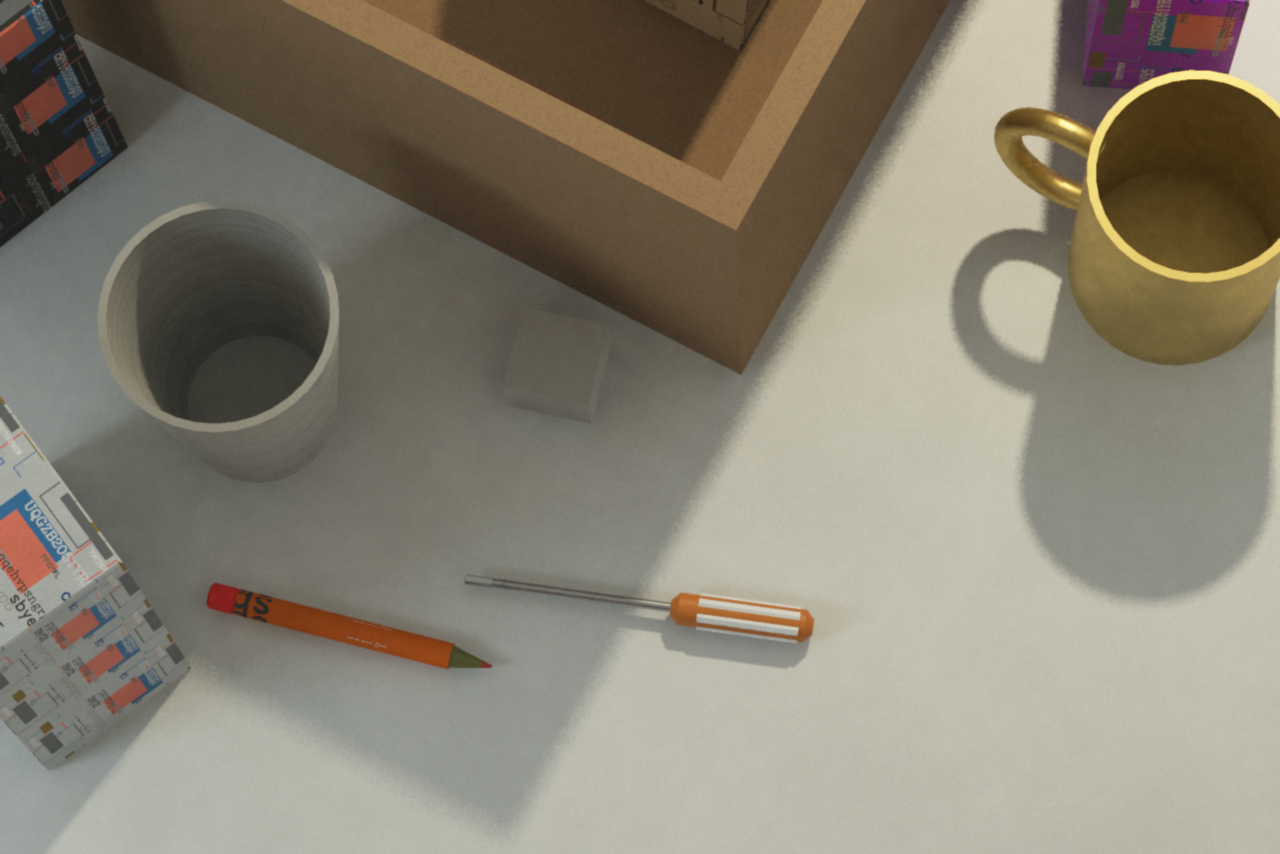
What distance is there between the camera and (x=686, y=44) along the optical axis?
1557mm

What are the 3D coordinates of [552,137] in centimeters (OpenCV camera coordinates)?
(-2.9, -9.5, 137.3)

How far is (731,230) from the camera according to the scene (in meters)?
1.365

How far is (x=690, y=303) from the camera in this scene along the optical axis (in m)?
1.472

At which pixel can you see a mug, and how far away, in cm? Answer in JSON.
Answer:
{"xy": [1171, 207], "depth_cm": 153.3}

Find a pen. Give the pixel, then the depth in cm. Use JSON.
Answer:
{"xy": [340, 628], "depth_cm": 149.6}

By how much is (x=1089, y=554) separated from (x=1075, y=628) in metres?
0.028

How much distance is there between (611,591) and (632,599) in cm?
1.2

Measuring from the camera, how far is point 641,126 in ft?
5.083

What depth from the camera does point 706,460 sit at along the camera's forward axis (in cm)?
151.8

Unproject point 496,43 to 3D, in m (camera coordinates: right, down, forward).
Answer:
(-0.054, -0.143, 1.560)

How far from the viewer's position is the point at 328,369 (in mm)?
1426

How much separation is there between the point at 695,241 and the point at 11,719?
0.925 feet

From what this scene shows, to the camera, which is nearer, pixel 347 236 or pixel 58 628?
pixel 58 628

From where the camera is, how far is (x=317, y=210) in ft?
5.079

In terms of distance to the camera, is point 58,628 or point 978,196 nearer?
point 58,628

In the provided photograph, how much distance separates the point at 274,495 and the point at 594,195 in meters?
0.191

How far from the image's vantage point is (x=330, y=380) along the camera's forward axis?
1446mm
